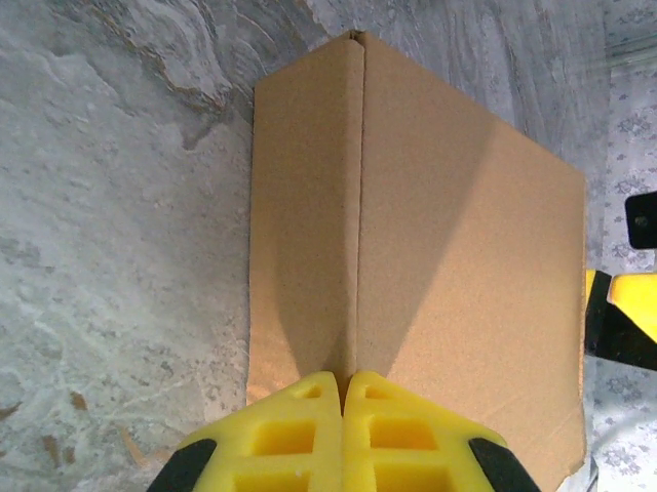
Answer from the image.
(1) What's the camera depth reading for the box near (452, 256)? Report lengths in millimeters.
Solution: approximately 119 millimetres
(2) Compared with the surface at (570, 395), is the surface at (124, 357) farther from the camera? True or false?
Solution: false
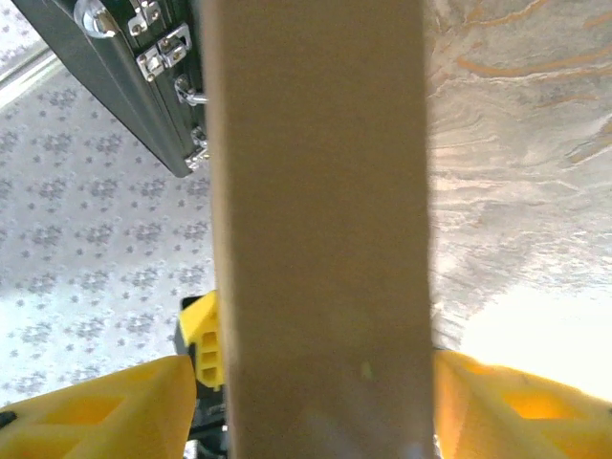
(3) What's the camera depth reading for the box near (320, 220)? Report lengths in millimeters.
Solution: approximately 78 millimetres
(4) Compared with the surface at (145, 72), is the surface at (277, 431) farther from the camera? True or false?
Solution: false
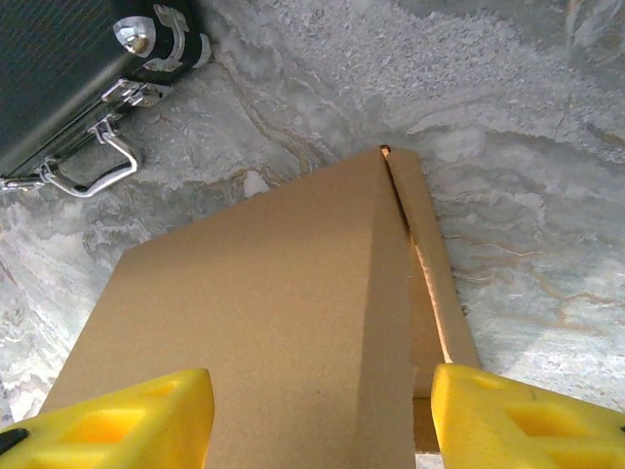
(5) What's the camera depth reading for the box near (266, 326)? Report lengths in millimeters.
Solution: approximately 160 millimetres
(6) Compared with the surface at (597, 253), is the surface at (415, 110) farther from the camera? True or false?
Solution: true
